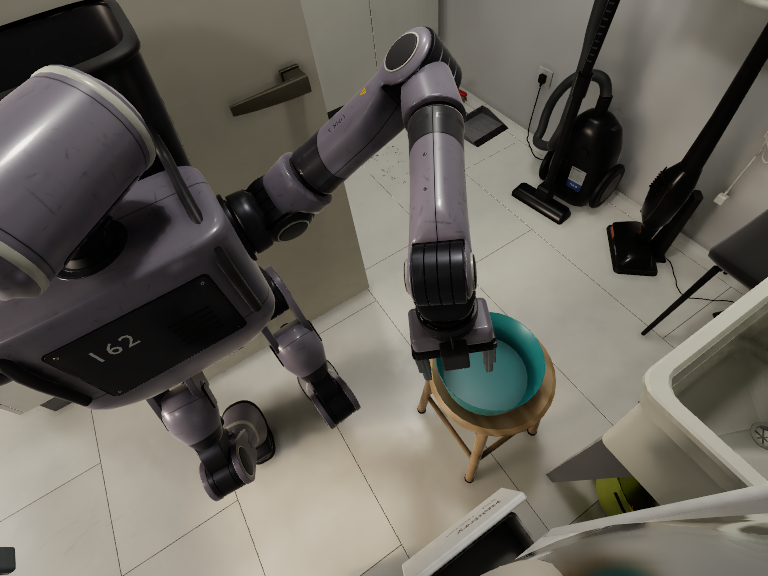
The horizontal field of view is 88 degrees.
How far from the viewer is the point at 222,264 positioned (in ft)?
1.79

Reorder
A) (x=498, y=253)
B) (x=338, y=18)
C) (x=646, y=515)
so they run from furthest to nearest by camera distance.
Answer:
(x=338, y=18) > (x=498, y=253) > (x=646, y=515)

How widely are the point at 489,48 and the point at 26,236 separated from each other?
240.0 cm

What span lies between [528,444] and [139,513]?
133.9cm

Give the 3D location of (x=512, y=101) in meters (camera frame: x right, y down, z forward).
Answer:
(0.720, -1.045, 2.238)

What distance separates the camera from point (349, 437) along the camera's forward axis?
1.42 metres

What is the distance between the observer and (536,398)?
0.97 meters

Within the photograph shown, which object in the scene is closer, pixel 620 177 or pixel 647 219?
pixel 647 219

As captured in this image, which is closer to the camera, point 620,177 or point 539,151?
point 620,177

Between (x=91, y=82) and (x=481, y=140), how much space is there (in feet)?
6.90

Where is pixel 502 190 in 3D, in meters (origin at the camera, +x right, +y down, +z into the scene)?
(0.597, -0.491, 2.014)

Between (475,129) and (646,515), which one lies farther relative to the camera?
(475,129)

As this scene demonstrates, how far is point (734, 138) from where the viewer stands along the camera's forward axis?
1.41m

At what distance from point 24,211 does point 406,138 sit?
217.1cm

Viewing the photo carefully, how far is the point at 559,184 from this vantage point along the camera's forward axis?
1.87 m

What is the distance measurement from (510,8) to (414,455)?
6.821ft

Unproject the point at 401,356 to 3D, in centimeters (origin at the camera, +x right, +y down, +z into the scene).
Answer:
(6.9, 27.0, 157.4)

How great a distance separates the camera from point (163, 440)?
58.55 inches

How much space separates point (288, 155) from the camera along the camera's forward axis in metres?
0.62

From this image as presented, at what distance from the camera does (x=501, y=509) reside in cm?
52.5

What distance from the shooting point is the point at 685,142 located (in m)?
1.56

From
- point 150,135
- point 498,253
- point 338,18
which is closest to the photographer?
point 150,135

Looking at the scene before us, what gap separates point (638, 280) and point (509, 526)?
1.40 meters
